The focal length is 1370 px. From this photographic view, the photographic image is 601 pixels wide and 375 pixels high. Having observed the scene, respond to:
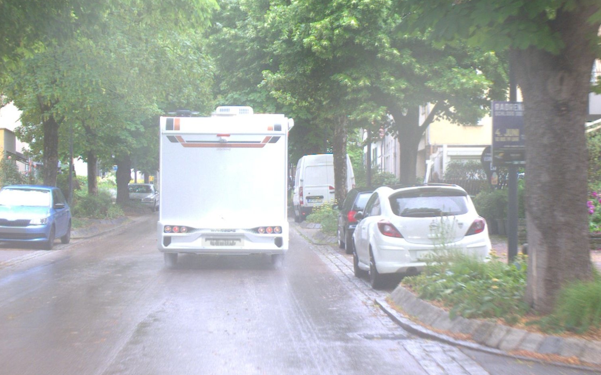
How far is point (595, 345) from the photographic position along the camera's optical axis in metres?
11.4

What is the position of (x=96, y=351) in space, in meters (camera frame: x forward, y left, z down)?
(12.11, 1.80, 1.44)

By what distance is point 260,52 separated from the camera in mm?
34143

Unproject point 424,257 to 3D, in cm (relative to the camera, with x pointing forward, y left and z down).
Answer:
(1913, -172, 97)

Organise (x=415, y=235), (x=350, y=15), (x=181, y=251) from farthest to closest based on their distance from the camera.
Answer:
(x=350, y=15), (x=181, y=251), (x=415, y=235)

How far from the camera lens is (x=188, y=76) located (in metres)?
42.2

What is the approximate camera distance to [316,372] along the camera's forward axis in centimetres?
1100

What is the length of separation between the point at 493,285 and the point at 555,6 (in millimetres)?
3570

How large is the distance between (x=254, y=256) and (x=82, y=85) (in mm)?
16038

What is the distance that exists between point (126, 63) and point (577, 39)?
25.1 metres

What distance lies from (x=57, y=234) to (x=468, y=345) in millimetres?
20054

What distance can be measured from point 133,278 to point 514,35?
31.8 feet

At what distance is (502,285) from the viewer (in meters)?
14.7

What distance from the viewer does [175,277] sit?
22631 mm

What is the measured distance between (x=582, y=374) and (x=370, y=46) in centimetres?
2078

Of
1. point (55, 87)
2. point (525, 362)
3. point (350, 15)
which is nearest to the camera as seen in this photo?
point (525, 362)

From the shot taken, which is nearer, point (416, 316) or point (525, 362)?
point (525, 362)

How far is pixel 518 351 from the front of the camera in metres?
12.1

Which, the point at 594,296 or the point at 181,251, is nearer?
the point at 594,296

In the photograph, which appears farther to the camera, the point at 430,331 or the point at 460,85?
the point at 460,85

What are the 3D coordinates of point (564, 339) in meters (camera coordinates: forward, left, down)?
(11.87, -2.27, 1.30)

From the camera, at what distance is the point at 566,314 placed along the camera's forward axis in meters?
12.8

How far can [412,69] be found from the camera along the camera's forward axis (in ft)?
102
